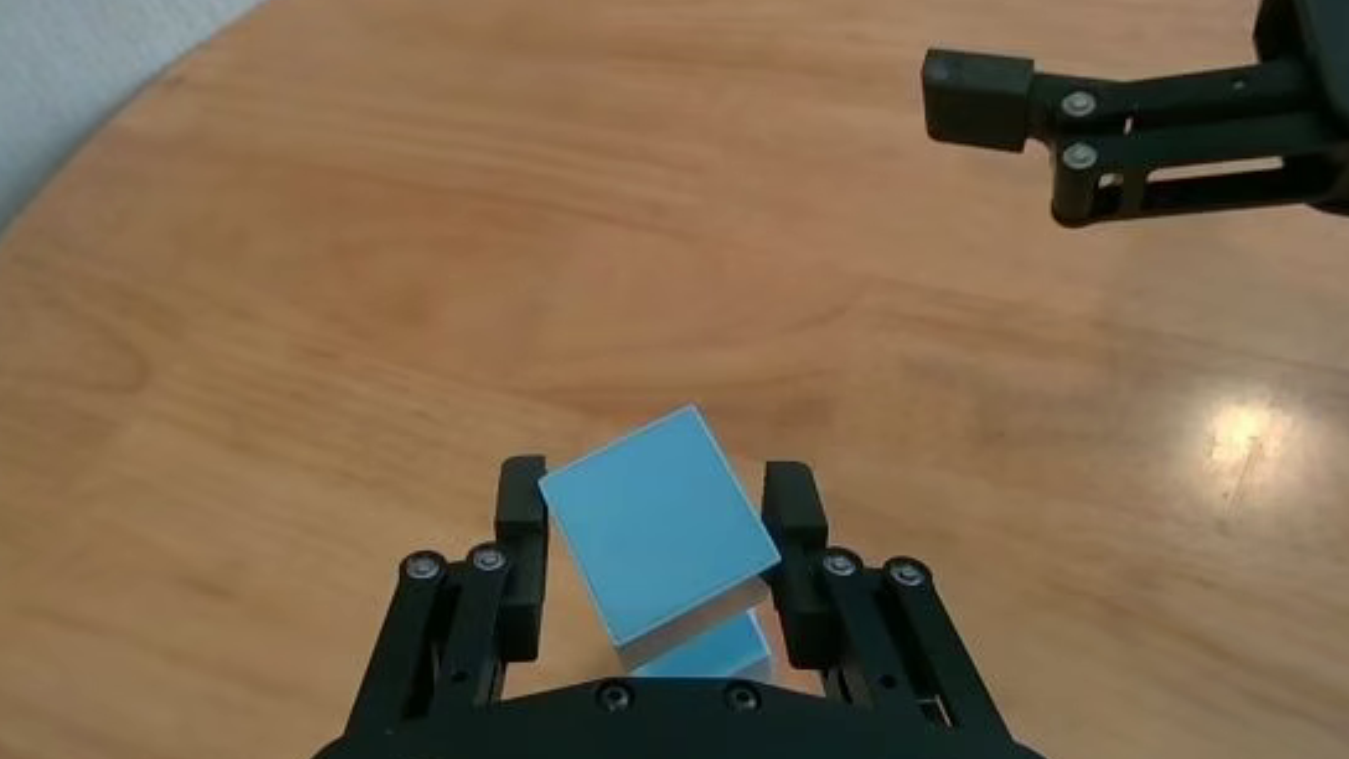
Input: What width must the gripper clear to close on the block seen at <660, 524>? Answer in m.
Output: 0.028
